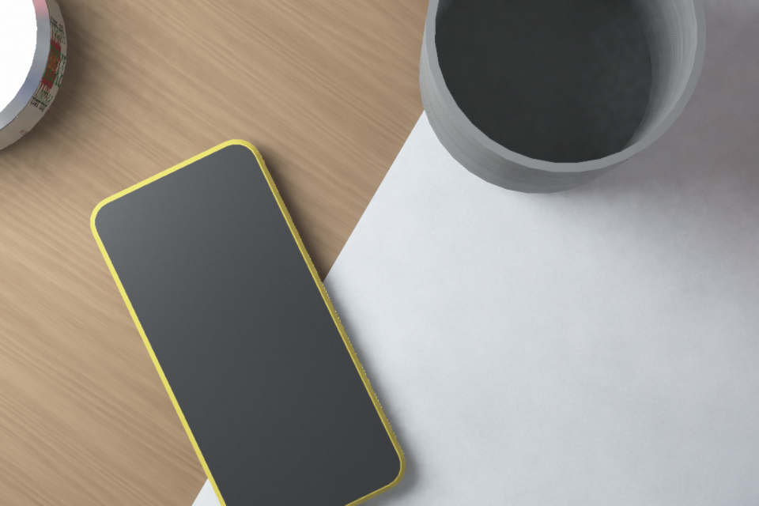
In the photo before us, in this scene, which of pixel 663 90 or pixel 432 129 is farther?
pixel 432 129

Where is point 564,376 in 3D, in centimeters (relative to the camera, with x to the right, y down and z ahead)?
(7.0, 4.7, 53.1)

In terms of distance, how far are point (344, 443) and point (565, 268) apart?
0.106 meters

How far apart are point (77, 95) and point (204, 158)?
5.7 cm

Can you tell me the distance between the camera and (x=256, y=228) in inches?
20.68

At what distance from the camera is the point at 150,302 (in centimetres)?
52.4

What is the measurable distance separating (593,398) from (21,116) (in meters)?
0.236

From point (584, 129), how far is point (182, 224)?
0.510 feet

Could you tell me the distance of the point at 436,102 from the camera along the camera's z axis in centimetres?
47.6

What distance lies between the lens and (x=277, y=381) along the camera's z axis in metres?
0.523

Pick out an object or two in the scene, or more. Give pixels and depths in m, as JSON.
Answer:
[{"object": "phone", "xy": [247, 335], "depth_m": 0.523}]

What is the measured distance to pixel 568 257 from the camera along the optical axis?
20.98 inches

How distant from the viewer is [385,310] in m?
0.532

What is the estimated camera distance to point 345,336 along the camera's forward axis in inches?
20.65

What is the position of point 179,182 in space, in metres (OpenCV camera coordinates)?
(-0.075, -0.026, 0.526)

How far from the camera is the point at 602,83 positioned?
20.93 inches
